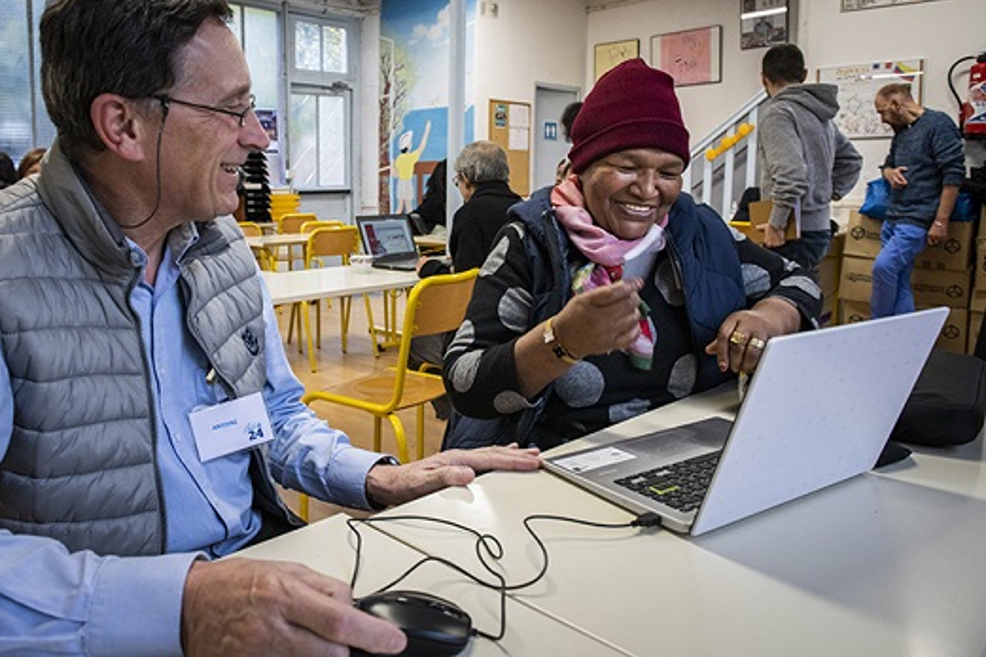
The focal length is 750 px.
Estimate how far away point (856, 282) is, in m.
5.055
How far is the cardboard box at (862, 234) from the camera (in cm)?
500.0
